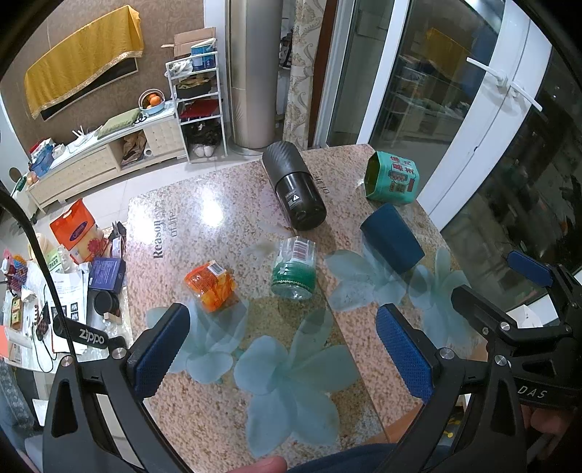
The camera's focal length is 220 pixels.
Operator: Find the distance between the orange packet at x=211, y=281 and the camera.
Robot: 28.4 cm
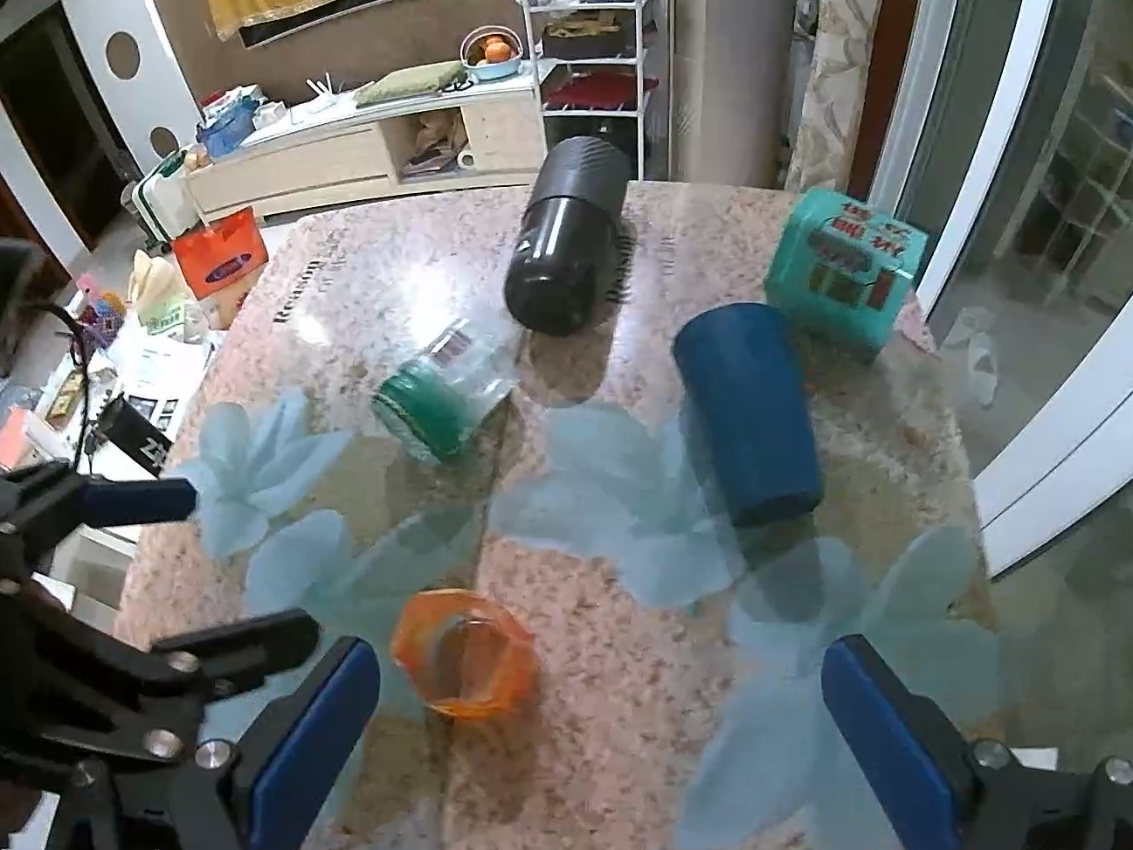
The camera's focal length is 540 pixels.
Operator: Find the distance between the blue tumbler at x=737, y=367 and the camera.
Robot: 28.7 cm
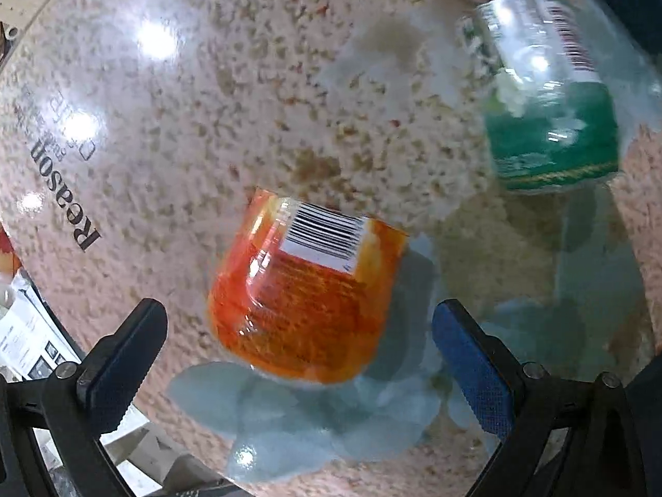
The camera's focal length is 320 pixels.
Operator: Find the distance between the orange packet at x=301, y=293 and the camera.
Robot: 8.8 cm
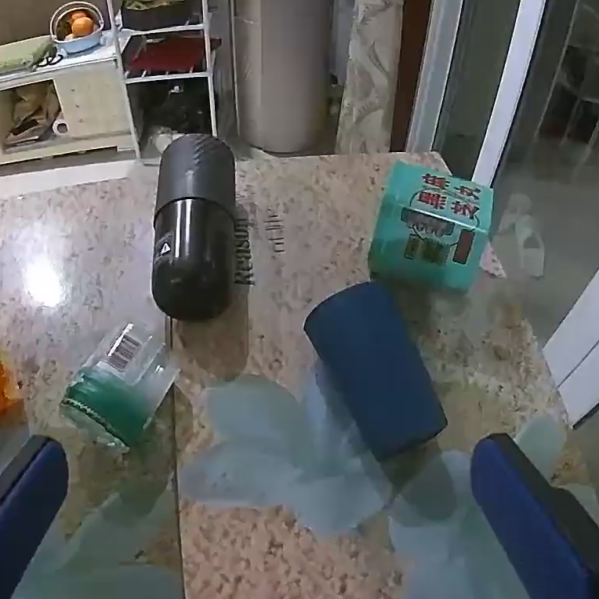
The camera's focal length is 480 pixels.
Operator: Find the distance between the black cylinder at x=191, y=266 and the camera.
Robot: 37.5 cm
